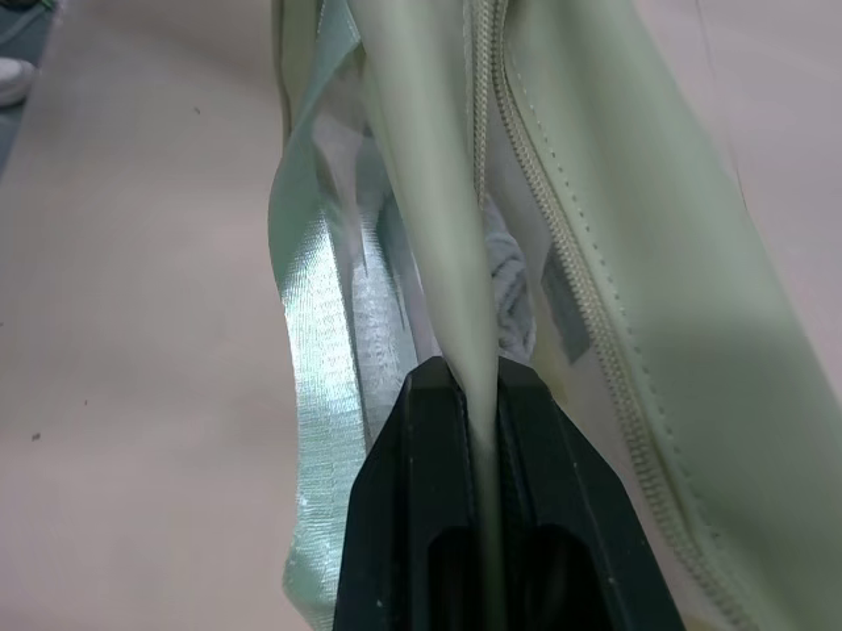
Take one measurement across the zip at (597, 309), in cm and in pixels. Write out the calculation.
Real size ≈ 10.0 cm
Opposite edges: (489, 37), (715, 605)
Apparent size = √((715 − 489)² + (605 − 37)²) = 611 px
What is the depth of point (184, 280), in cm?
22.6
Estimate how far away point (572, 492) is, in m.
0.063
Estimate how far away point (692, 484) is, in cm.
8.3
